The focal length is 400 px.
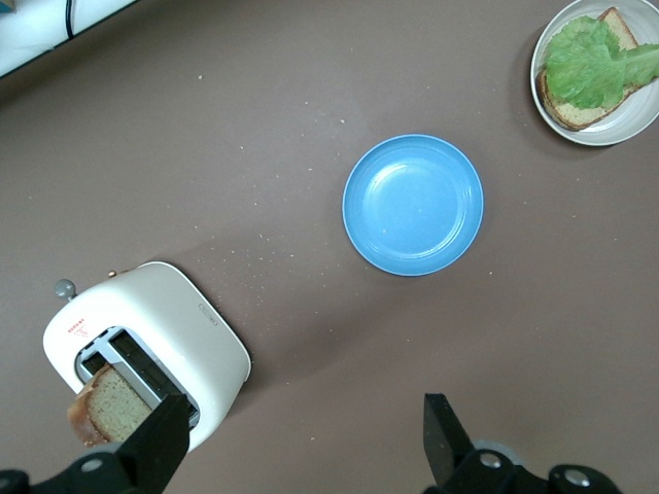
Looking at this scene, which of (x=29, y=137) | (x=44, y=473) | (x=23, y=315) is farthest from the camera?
(x=44, y=473)

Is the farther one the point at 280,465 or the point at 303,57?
the point at 280,465

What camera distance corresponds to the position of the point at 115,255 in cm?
59.1

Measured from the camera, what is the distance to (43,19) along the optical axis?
1.710 ft

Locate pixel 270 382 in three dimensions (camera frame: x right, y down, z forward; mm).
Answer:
(-98, 204, 620)

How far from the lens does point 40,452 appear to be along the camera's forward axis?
63.7 cm

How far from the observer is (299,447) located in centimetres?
63.6

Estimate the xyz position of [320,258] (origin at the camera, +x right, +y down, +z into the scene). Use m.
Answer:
(-0.018, 0.011, 0.594)

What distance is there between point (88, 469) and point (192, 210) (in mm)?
516

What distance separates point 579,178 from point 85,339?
0.681 m

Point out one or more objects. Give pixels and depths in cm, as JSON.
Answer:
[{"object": "toaster", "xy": [196, 330], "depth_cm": 50.8}]

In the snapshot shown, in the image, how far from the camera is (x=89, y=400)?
1.312 ft

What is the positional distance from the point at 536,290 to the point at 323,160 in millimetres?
375

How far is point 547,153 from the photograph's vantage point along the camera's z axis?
1.878 ft

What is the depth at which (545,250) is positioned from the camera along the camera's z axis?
59.2 cm

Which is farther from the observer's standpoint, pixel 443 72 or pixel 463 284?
pixel 463 284

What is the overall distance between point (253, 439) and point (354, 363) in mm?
206

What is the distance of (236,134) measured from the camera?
1.857 ft
